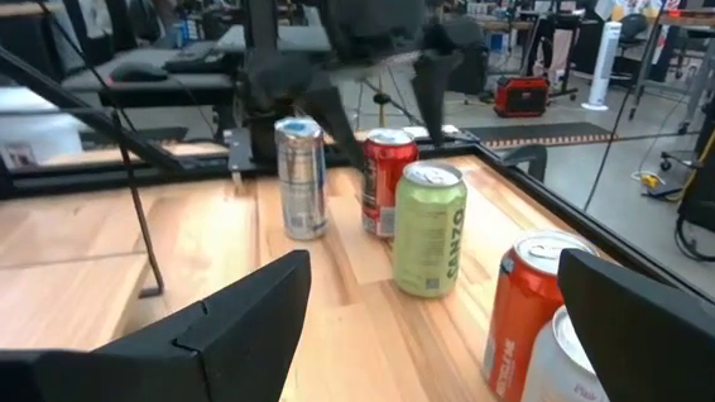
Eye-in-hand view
Operator: Looking at this image, which object is farther from the gripper's fingertips: the red can at (392, 151) or the green can at (431, 190)?
Robot: red can
Operator: Should the robot shift its gripper right or left to make more space between the gripper and the silver can at (298, 133)?
Robot: right
